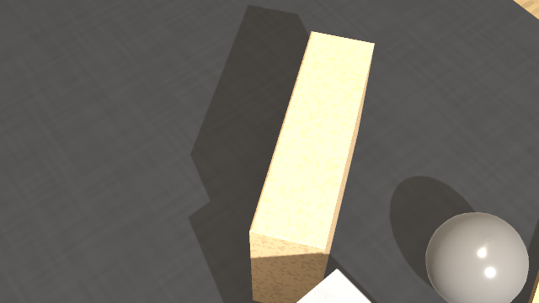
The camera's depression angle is 57°.
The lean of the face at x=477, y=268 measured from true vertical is 54°.
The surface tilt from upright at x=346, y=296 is 90°.
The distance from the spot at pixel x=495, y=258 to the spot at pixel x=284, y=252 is 92 millimeters.
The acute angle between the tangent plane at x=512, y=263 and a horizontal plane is 36°.
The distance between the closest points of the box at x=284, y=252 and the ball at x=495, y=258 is 44 millimeters.
